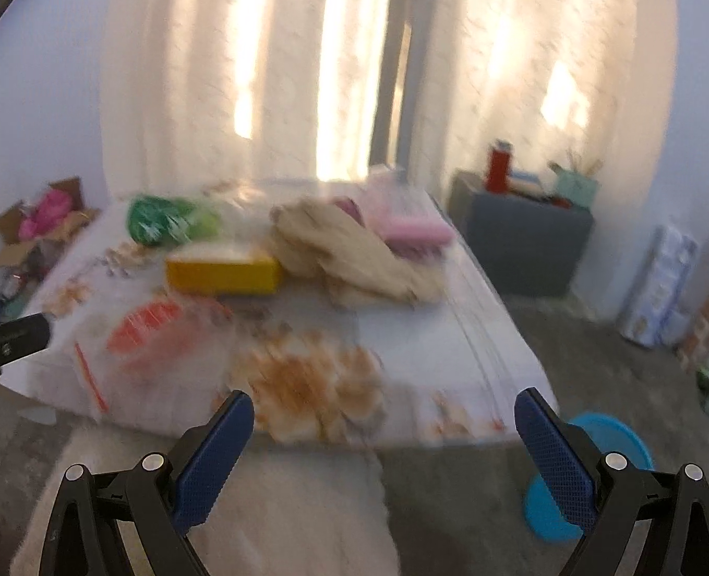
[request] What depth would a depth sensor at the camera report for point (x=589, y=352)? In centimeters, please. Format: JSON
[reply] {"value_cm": 90.1}
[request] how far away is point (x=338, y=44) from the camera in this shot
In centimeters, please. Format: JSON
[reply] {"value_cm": 91.2}
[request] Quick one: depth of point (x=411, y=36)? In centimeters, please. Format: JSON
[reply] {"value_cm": 82.5}
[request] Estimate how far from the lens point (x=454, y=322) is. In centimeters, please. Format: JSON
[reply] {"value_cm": 28.6}
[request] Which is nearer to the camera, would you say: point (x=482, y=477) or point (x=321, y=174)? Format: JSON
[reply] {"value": "point (x=482, y=477)"}
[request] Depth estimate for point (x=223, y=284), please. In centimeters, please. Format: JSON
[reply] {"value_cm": 27.8}
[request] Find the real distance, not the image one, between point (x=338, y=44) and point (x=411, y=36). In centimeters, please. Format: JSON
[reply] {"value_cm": 26.4}
